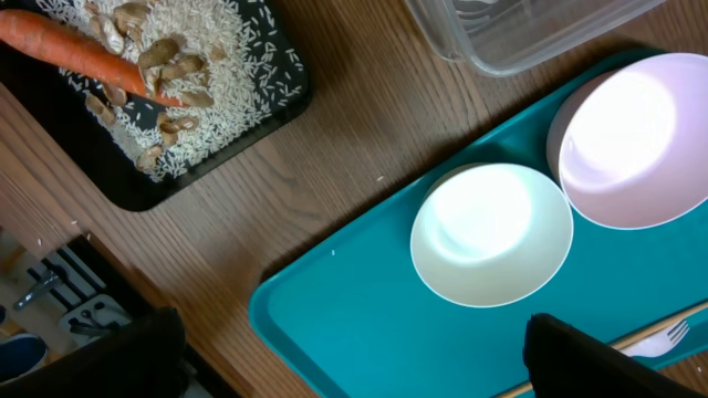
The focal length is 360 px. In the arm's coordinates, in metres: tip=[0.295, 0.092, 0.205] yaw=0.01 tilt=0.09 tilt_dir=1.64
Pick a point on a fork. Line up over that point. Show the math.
Fork: pixel (657, 344)
Where the gripper would land: (356, 147)
Gap right in the image ≈ 0.298 m
Gap up in the image ≈ -0.189 m
Image right, in the arm's axes = (cos(yaw), sin(yaw)) = (cos(0.01), sin(0.01)) = (1.000, 0.010)
Image up, in the arm's axes = (-sin(yaw), cos(yaw)) = (-0.010, 1.000)
Move = gap right × image right + gap up × image up = 0.298 × (1.000, 0.010) + (-0.189) × (-0.010, 1.000) = (0.300, -0.186) m
Target = tip + move = (0.295, 0.092) + (0.300, -0.186) = (0.595, -0.094) m
Distance to move = √(0.300² + (-0.186)²) = 0.353 m
Lined up to begin with (within 0.02 m)? 0.353 ≥ 0.02, so no
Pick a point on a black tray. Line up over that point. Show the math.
Black tray: pixel (30, 77)
Where the gripper would land: (356, 147)
Gap right in the image ≈ -0.250 m
Gap up in the image ≈ 0.053 m
Image right, in the arm's axes = (cos(yaw), sin(yaw)) = (cos(0.01), sin(0.01)) = (1.000, 0.010)
Image up, in the arm's axes = (-sin(yaw), cos(yaw)) = (-0.010, 1.000)
Move = gap right × image right + gap up × image up = -0.250 × (1.000, 0.010) + 0.053 × (-0.010, 1.000) = (-0.251, 0.050) m
Target = tip + move = (0.295, 0.092) + (-0.251, 0.050) = (0.044, 0.142) m
Distance to move = √((-0.251)² + 0.050²) = 0.256 m
Lined up to begin with (within 0.02 m)? 0.256 ≥ 0.02, so no
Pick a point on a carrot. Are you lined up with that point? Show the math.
Carrot: pixel (50, 42)
Where the gripper would land: (356, 147)
Gap right in the image ≈ -0.214 m
Gap up in the image ≈ 0.076 m
Image right, in the arm's axes = (cos(yaw), sin(yaw)) = (cos(0.01), sin(0.01)) = (1.000, 0.010)
Image up, in the arm's axes = (-sin(yaw), cos(yaw)) = (-0.010, 1.000)
Move = gap right × image right + gap up × image up = -0.214 × (1.000, 0.010) + 0.076 × (-0.010, 1.000) = (-0.215, 0.074) m
Target = tip + move = (0.295, 0.092) + (-0.215, 0.074) = (0.080, 0.166) m
Distance to move = √((-0.215)² + 0.074²) = 0.227 m
Lined up (within 0.02 m)? 0.227 ≥ 0.02, so no
